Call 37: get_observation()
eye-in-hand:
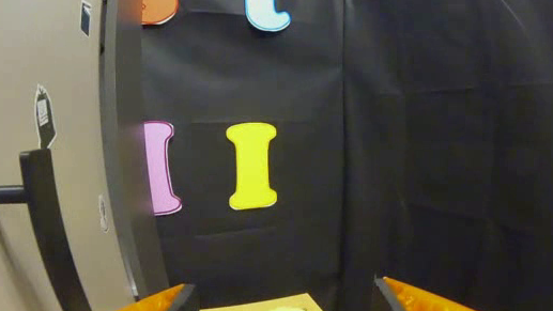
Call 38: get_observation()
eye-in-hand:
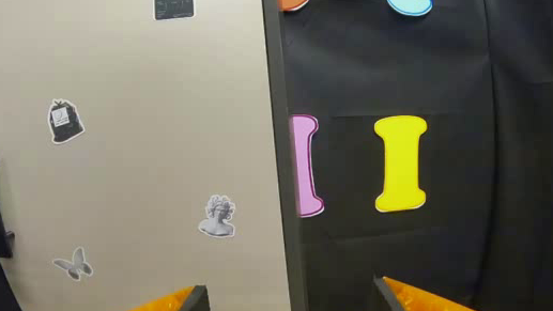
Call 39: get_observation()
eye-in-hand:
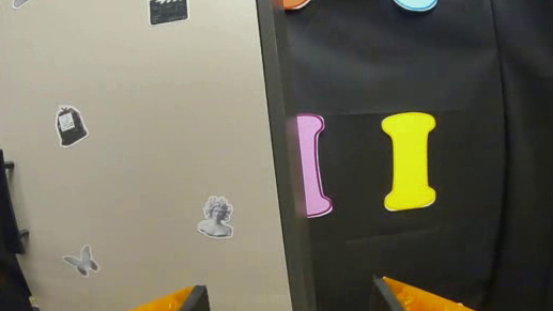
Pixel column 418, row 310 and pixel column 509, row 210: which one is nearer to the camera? Pixel column 418, row 310, I think.
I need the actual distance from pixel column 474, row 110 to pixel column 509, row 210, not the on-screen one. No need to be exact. Roughly 32 cm in a straight line.
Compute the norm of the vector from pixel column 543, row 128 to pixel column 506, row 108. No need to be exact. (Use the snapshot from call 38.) Close to 15 cm.
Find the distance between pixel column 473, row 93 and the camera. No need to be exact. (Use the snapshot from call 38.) Roughly 80 cm from the viewpoint.
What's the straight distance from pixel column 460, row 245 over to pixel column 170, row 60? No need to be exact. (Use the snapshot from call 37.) About 87 cm, straight-line.
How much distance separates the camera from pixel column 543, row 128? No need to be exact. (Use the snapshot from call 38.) Looks like 62 cm.
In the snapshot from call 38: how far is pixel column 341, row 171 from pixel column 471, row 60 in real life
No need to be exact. About 50 cm apart.
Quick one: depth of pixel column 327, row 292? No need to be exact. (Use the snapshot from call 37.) Looks like 108 cm.
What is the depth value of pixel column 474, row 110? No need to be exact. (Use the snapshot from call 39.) The camera is 78 cm from pixel column 474, row 110.
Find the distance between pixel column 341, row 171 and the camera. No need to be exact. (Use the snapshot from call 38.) 84 cm from the camera.
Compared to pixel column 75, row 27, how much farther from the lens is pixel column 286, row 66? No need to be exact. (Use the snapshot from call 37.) 70 cm more distance.
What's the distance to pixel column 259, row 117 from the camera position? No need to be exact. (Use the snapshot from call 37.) The camera is 95 cm from pixel column 259, row 117.
